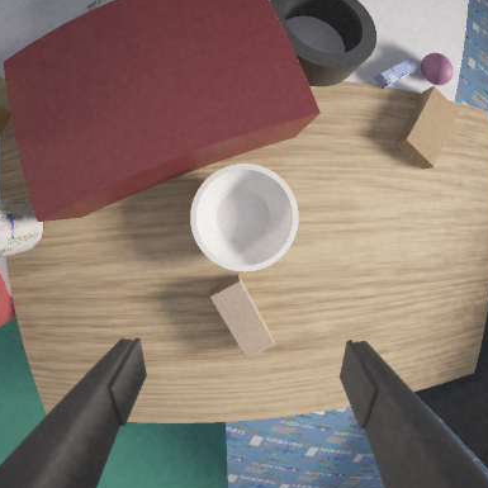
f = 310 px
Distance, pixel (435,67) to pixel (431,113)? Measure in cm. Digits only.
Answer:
5.6
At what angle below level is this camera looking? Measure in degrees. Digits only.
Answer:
82
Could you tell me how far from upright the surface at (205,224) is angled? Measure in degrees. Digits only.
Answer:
32
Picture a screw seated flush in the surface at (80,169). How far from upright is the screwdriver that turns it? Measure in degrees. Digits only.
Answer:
0
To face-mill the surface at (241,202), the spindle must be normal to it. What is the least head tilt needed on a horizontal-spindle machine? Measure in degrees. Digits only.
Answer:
90
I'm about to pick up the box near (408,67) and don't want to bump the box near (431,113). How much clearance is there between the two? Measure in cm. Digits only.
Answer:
2.5
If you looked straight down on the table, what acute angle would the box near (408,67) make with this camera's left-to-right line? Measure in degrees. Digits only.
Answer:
35
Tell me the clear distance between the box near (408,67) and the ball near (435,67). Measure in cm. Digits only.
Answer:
0.5
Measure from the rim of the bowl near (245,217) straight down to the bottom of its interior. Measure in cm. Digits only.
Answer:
2.6
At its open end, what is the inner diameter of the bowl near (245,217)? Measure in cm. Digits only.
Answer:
8.1
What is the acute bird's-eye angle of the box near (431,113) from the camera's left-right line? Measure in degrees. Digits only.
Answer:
56
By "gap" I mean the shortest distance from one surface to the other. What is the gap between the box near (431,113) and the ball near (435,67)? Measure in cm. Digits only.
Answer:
0.9
